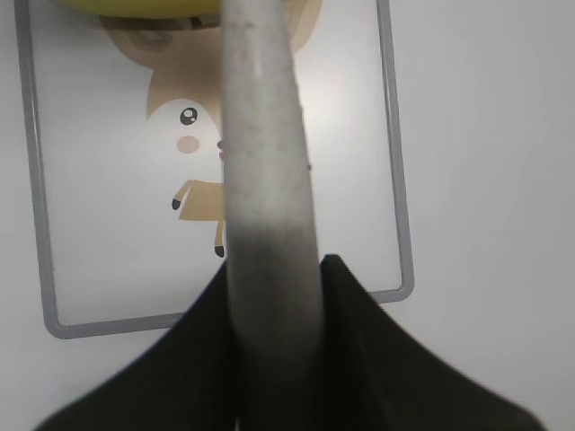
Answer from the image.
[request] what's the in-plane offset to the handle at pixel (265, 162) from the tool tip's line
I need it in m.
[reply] Left by 0.004 meters and up by 0.045 meters.
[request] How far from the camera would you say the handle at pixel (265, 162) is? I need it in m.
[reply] 0.082 meters.
